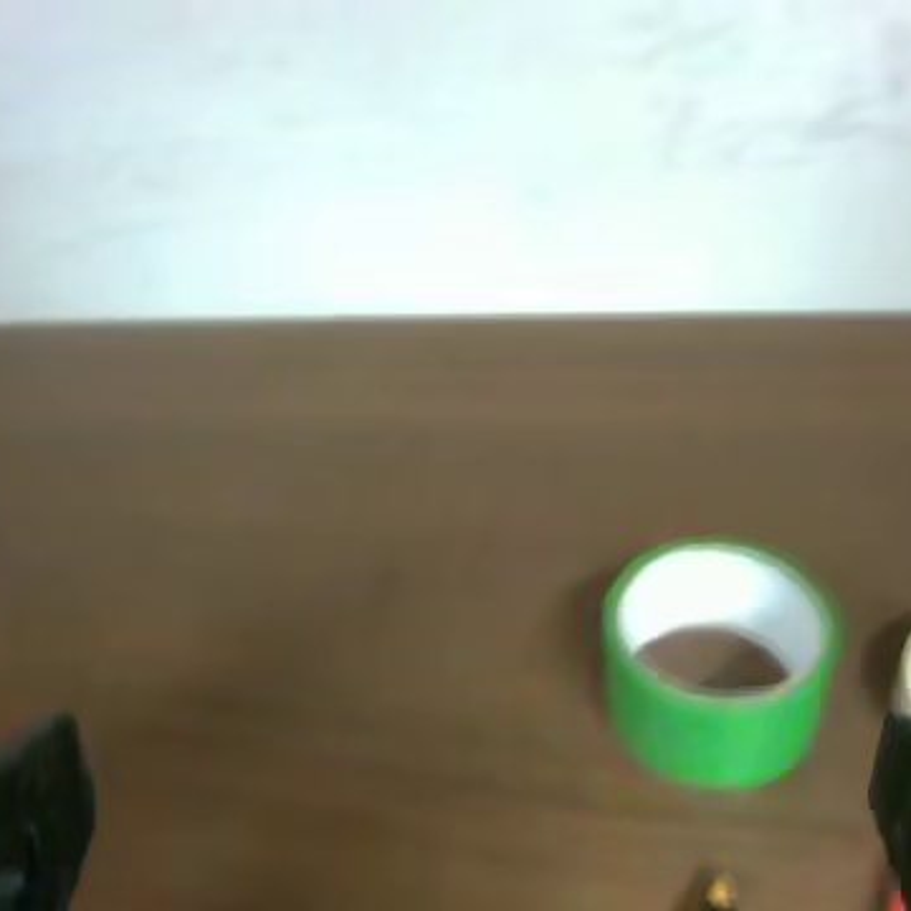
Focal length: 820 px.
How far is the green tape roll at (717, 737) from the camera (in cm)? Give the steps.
Physical size ≈ 9.9 cm
Opposite edges: (721, 540), (721, 785)
Size in pixels = 785 − 540 = 245 px
Distance = focal length × physical size ÷ size in pixels = 820 × 9.9 ÷ 245 = 33.1 cm
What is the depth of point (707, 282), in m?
0.61
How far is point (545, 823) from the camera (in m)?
0.32
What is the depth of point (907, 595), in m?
0.39
